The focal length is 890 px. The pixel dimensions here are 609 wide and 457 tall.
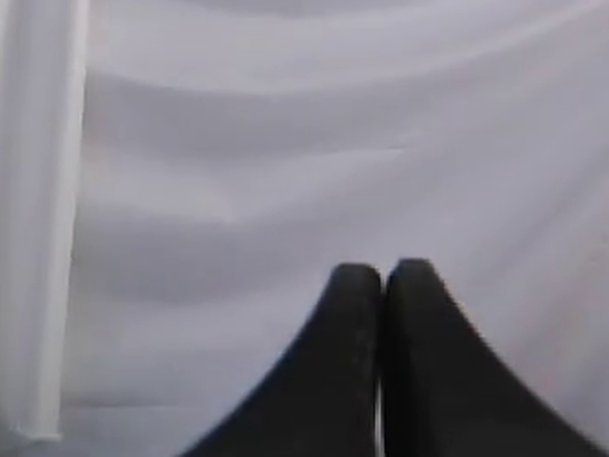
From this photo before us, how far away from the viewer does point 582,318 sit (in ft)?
2.81

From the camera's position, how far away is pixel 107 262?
86.1 cm

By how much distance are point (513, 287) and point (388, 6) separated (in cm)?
29.3

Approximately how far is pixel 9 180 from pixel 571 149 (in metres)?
0.52

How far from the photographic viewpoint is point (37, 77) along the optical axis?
79.3 cm

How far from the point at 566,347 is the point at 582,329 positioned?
23 mm

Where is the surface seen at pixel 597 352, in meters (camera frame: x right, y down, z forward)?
(0.283, 0.120, 0.864)

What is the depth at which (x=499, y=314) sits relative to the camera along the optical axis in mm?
856

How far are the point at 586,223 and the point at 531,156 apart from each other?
8.3 cm

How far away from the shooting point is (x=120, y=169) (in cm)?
84.4

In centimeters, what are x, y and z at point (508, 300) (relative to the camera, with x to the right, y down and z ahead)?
(19.5, 6.8, 85.4)

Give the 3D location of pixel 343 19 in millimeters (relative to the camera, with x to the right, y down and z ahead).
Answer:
(36, -195, 816)

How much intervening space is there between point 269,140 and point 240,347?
198 millimetres

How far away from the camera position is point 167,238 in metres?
0.85

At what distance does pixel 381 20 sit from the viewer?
0.81m

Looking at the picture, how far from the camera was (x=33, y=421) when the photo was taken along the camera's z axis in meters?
0.86

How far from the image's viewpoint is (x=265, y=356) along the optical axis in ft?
2.87

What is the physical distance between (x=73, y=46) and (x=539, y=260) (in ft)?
1.54
